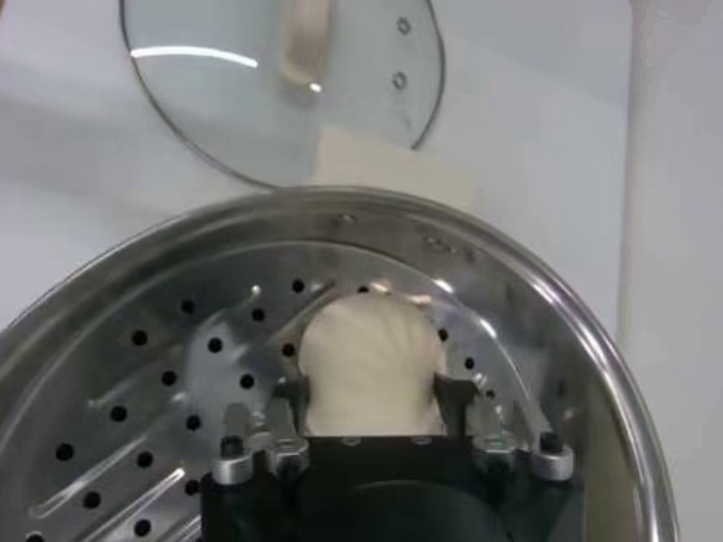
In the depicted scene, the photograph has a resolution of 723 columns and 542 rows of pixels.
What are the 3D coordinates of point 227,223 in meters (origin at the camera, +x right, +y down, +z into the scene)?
(-0.055, -0.019, 0.198)

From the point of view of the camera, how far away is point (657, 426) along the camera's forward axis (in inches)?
18.27

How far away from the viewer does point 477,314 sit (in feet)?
0.827

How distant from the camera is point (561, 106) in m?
0.523

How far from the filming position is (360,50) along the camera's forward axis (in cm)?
44.6

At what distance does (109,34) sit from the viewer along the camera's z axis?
0.376 metres

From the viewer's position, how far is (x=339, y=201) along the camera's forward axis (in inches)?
8.14

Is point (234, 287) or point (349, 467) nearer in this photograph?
point (349, 467)

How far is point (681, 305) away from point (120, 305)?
0.492 metres

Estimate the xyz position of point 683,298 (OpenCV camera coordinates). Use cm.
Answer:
(31.2, 2.7, 47.1)

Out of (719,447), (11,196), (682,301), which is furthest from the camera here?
(682,301)

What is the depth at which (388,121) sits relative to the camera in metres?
0.447

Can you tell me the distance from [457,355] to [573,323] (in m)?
0.063

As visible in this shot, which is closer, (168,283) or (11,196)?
(168,283)

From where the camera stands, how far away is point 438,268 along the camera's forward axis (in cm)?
24.9

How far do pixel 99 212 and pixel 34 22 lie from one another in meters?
0.152

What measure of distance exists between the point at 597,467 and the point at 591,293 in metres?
0.281

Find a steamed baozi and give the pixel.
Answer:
(367, 368)
